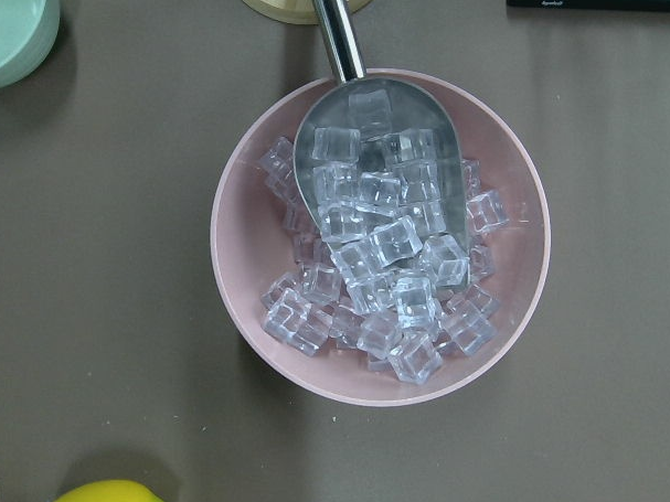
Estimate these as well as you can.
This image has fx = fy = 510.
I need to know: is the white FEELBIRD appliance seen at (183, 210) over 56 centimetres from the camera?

I can't tell, because I don't see any white FEELBIRD appliance.

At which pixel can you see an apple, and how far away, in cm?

I can't see the apple here.

how far is it the point at (507, 239) to the point at (563, 372)
A rough figure will do.

12 centimetres

